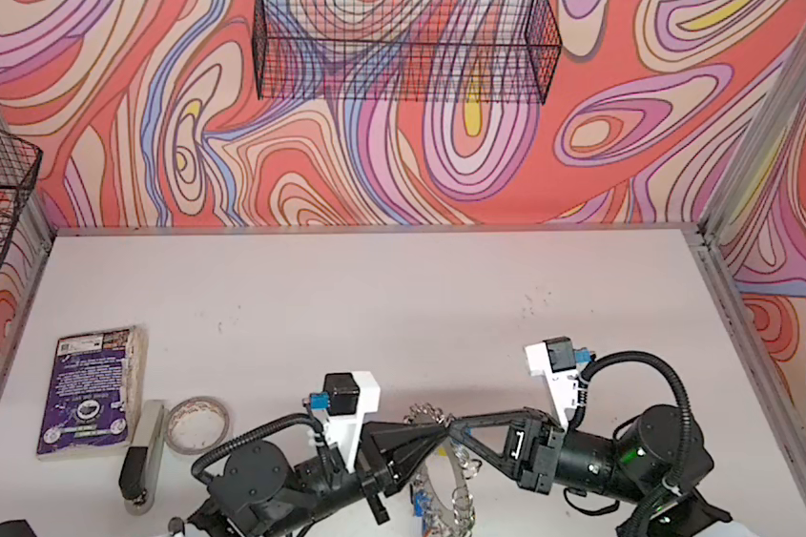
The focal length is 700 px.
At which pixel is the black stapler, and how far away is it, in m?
(137, 478), 0.865 m
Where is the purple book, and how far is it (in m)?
(92, 405), 0.975 m
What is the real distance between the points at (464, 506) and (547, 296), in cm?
54.3
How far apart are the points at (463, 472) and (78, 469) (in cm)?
53.8
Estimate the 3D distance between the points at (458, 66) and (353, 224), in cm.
35.5
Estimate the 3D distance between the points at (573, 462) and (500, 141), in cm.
64.4
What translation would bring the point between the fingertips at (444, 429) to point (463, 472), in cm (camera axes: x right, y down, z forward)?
1.7, 3.9, -1.7
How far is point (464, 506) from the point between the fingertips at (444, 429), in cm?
7.9
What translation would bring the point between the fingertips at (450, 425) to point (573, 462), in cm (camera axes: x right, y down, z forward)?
11.3, 2.8, -4.0
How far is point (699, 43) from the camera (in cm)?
103.4
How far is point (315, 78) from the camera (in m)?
1.059
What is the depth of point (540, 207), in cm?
126.4
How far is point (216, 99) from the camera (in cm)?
108.6
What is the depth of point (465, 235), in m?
1.288
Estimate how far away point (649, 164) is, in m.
1.199
